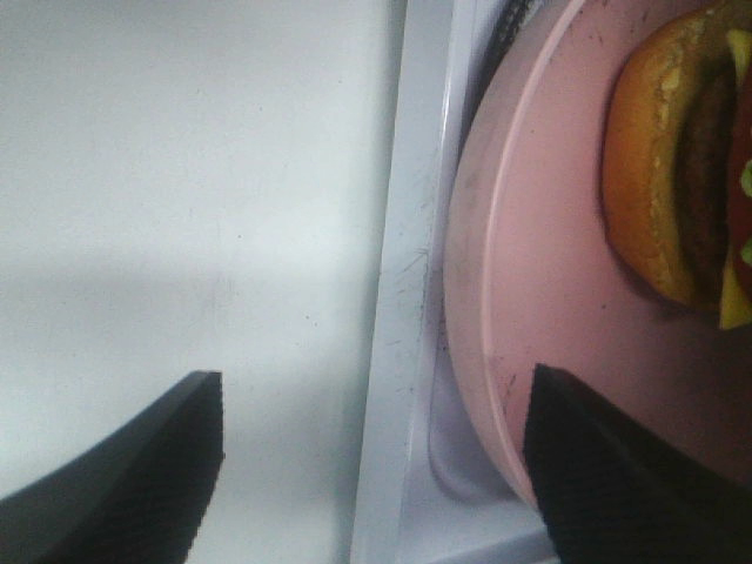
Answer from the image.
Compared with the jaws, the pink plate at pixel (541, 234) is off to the right.
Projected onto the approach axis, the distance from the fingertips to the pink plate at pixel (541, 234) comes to 0.094 m.
